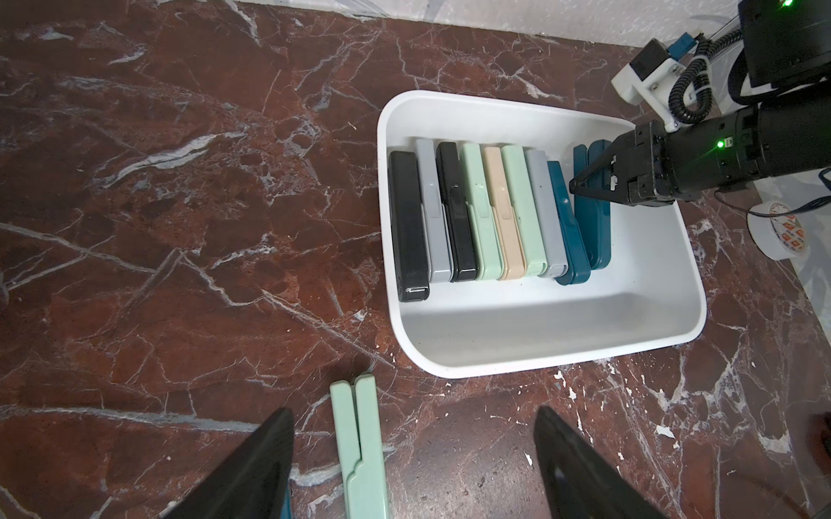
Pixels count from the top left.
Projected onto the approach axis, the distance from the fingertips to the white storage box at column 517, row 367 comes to eleven centimetres.
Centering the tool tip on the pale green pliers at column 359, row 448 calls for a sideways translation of four centimetres left.
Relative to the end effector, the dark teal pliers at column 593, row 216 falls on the right.
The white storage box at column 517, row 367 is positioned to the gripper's right.
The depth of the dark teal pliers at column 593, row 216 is thirty-four centimetres.
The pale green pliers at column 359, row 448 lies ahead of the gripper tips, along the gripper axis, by eight centimetres.
